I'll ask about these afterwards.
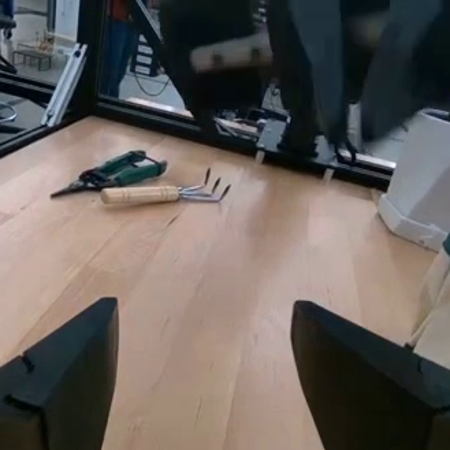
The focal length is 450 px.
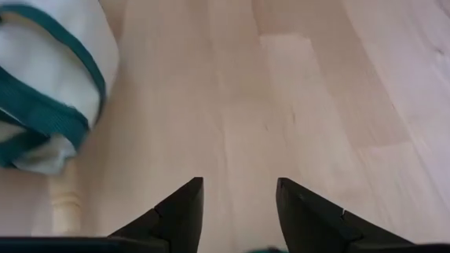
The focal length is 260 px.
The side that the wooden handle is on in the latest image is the left.
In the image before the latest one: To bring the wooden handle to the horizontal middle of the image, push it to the right.
